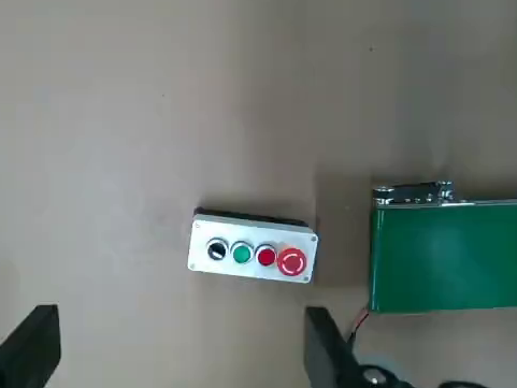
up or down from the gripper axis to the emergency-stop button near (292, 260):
Down.
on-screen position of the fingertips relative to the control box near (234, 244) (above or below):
Below.
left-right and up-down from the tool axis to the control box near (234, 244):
Right: 39 mm / down: 88 mm.
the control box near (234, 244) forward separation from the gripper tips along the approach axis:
393 mm.
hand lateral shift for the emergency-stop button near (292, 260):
Right: 114 mm.
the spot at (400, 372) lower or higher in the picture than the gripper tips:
Lower.
